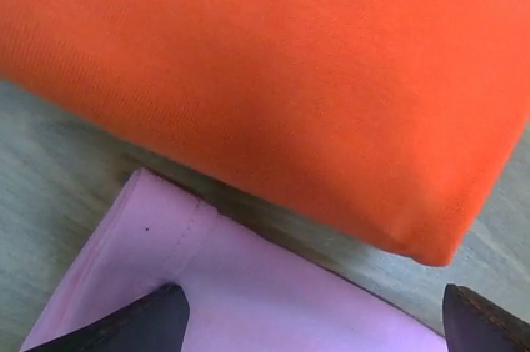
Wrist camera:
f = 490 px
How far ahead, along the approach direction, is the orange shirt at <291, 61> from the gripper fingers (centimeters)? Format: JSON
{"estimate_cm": 2.0}

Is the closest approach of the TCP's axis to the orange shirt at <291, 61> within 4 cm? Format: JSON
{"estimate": false}

